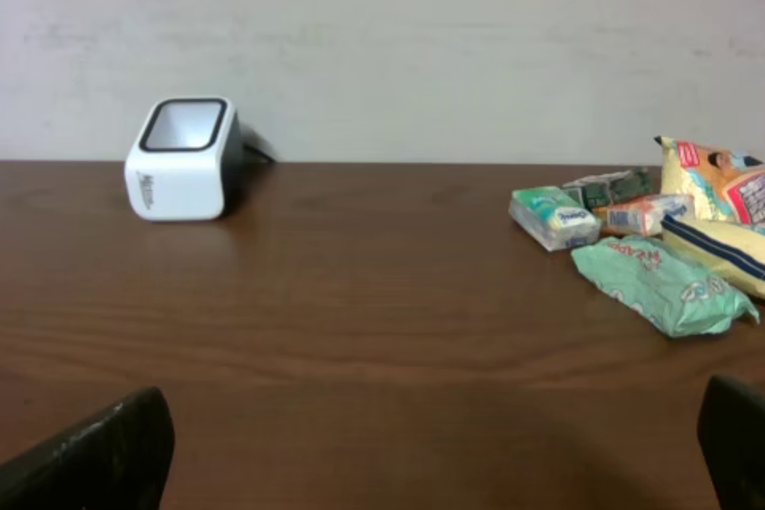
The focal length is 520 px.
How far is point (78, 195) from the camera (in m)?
0.556
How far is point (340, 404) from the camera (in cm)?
31.1
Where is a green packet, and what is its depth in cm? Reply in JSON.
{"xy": [657, 282], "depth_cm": 35.8}
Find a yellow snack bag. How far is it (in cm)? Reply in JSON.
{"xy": [762, 255], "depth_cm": 35.3}
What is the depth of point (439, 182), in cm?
57.3
